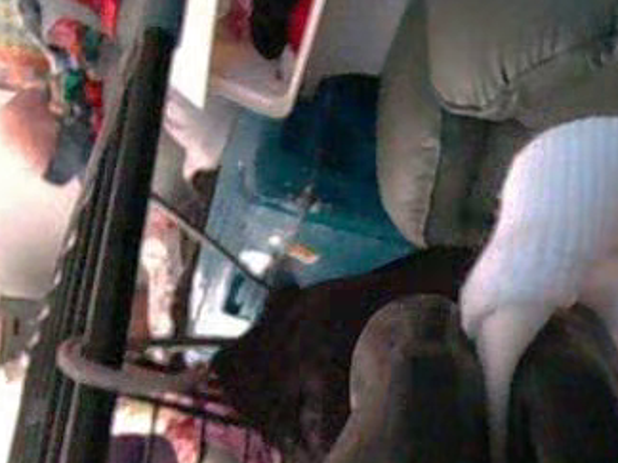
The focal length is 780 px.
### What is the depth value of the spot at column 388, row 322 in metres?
The spot at column 388, row 322 sits about 0.078 m away.

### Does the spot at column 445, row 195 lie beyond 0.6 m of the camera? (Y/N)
Y

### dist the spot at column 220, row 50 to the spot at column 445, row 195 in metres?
Looks like 0.317 m.

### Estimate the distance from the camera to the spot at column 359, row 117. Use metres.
About 0.980 m.

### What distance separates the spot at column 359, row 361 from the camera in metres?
Maybe 0.079 m.

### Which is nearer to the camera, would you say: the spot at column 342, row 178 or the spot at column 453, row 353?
Closer: the spot at column 453, row 353

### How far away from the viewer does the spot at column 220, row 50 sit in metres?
Roughly 0.938 m.

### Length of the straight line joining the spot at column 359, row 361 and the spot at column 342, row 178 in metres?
Straight line: 0.875 m.

